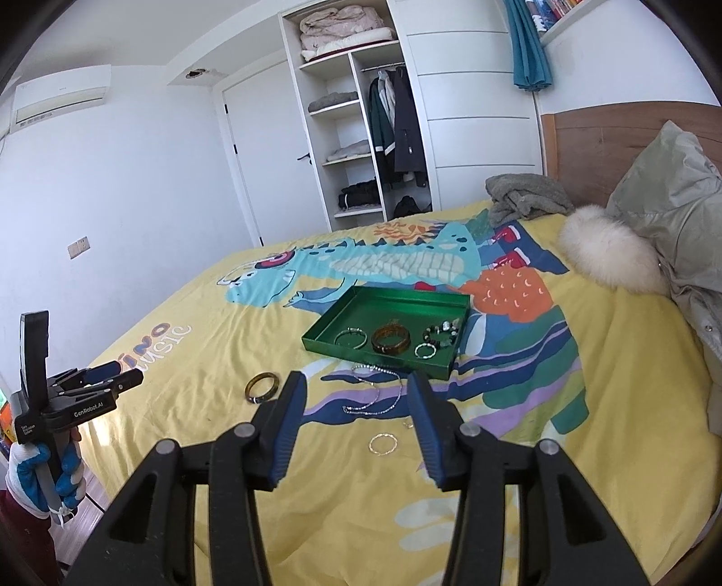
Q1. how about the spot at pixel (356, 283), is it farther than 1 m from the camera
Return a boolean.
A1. False

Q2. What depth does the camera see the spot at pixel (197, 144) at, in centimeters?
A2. 193 cm.

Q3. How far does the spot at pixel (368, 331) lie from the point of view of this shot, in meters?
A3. 0.59 m.

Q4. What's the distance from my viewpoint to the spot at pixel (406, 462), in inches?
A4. 12 in.

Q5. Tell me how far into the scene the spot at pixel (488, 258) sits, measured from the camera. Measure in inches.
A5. 29 in.

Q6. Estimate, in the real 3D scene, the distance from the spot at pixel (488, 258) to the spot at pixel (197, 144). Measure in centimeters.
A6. 258 cm.

